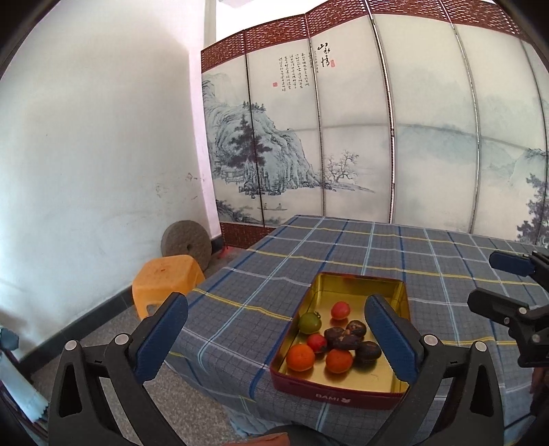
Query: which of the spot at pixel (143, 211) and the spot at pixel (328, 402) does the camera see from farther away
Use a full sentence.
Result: Looking at the spot at pixel (143, 211) and the spot at pixel (328, 402), the one further back is the spot at pixel (143, 211).
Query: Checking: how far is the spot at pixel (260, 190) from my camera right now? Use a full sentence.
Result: From where the picture was taken, the spot at pixel (260, 190) is about 157 centimeters away.
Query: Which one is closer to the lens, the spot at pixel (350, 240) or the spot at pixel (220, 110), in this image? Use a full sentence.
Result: Depth-wise, of the spot at pixel (350, 240) and the spot at pixel (220, 110), the nearer is the spot at pixel (350, 240).
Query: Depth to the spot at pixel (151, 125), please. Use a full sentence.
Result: In this image, the depth of the spot at pixel (151, 125) is roughly 125 centimeters.
